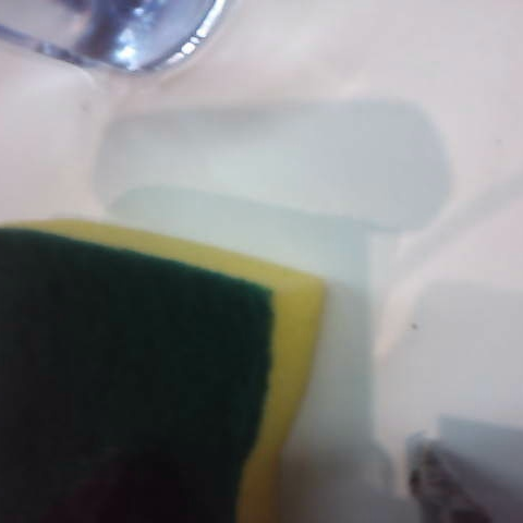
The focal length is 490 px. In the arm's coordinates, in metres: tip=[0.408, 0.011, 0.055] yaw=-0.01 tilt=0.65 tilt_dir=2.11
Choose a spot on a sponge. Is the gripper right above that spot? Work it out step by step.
Sponge: at (147, 367)
Where the gripper would land: (278, 452)
Offset right in the image ≈ -0.020 m
Offset up in the image ≈ 0.018 m
Image right, in the arm's axes = (cos(yaw), sin(yaw)) = (cos(-0.01), sin(-0.01)) = (1.000, -0.010)
Image up, in the arm's axes = (-sin(yaw), cos(yaw)) = (0.010, 1.000)
Move = offset right × image right + offset up × image up = -0.020 × (1.000, -0.010) + 0.018 × (0.010, 1.000) = (-0.020, 0.018) m
Target = tip + move = (0.408, 0.011) + (-0.020, 0.018) = (0.388, 0.029) m
Distance to move = √((-0.020)² + 0.018²) = 0.027 m
Lined up (within 0.02 m)? 0.027 ≥ 0.02, so no
